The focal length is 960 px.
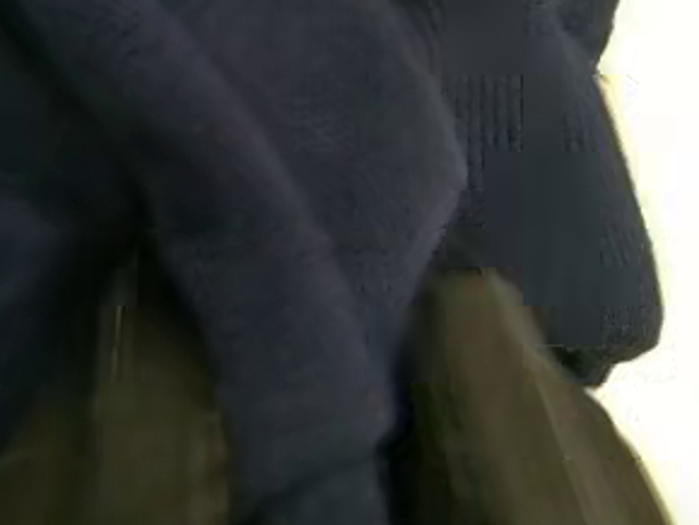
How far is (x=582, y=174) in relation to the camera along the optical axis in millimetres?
99

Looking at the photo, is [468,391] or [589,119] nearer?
[468,391]

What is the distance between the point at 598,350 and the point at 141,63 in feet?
0.165

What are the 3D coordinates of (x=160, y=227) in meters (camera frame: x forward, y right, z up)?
(0.074, -0.015, 0.003)

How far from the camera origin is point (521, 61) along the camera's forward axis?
0.101 metres

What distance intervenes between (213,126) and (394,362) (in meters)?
0.023

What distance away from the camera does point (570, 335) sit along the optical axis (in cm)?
9.1

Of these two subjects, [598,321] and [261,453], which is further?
[598,321]

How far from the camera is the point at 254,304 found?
0.067 metres

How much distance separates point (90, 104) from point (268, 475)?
3.9 centimetres

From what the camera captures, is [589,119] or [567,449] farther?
[589,119]

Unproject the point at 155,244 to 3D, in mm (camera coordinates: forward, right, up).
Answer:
(74, -15, 1)

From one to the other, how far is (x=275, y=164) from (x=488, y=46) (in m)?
0.036

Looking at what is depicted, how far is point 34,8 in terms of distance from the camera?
82 mm

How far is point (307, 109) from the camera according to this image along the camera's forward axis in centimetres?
8.0

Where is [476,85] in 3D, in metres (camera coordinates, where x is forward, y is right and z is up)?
(0.097, 0.012, 0.018)

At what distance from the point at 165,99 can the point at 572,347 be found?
44 mm

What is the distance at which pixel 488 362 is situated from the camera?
6.7 cm

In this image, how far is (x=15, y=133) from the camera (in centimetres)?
8.7

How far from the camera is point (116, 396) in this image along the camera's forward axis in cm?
6.3

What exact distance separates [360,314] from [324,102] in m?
0.021
